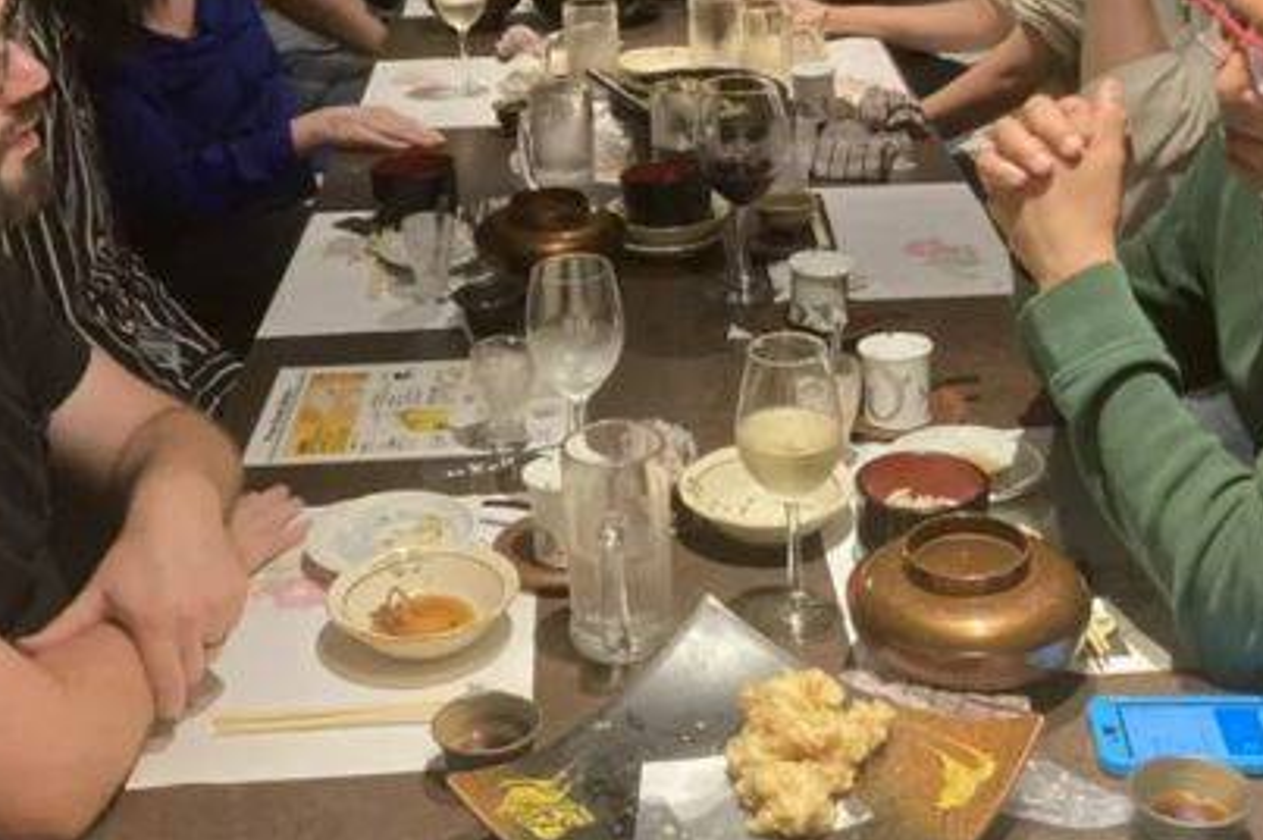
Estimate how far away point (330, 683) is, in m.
1.342
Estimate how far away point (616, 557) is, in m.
1.386
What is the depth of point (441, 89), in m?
3.049
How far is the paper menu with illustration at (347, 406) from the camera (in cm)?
179.1
